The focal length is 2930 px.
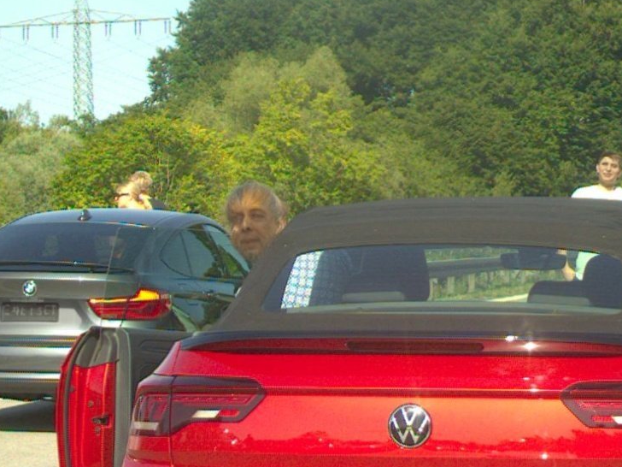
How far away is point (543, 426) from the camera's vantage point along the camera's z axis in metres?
7.27

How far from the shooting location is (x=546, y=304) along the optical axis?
24.2 ft

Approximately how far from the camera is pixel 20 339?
19015 mm

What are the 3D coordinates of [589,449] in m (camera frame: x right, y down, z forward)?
(0.72, 0.55, 7.51)

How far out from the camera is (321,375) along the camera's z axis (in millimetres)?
7478

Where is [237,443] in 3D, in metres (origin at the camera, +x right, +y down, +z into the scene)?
(-0.19, 0.53, 7.52)

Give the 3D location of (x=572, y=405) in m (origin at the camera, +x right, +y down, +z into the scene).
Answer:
(0.65, 0.43, 7.29)

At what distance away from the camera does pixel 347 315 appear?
9.35 m

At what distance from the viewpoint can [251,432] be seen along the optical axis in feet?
24.0

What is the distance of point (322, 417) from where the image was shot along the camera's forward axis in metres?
7.41

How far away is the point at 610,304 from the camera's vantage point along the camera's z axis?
292 inches

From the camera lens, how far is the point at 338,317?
7.89 metres
